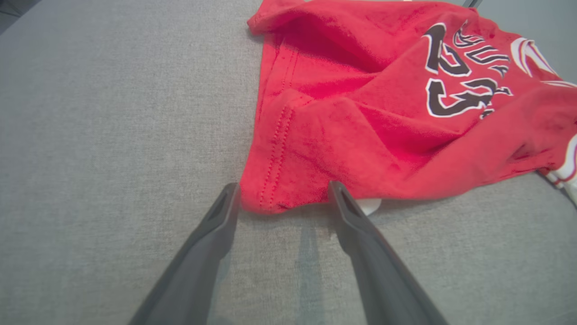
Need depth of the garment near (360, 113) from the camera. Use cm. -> 11.7 centimeters
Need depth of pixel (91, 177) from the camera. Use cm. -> 11.9 centimeters
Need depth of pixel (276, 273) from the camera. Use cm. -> 11.6 centimeters
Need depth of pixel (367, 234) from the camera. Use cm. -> 7.5 centimeters
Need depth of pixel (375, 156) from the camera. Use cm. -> 11.8 centimeters
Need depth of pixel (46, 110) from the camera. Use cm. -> 13.6 centimeters
